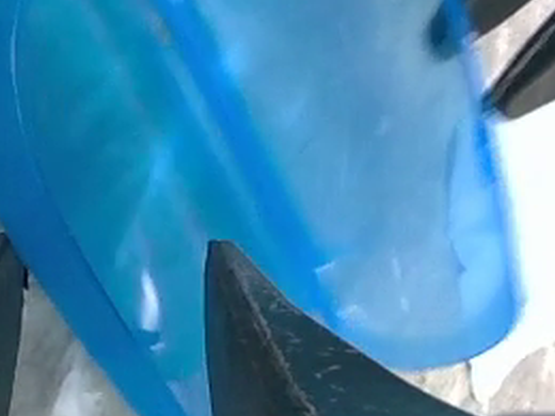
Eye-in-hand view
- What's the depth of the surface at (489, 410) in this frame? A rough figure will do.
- ~378 mm
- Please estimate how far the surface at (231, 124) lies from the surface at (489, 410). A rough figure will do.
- ~247 mm
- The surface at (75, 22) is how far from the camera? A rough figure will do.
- ~149 mm
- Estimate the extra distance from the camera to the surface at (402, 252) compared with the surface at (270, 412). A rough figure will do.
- ~114 mm
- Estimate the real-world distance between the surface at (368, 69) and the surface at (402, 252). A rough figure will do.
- ~42 mm
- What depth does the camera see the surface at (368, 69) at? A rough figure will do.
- ~179 mm
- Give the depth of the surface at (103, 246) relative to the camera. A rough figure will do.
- ~161 mm
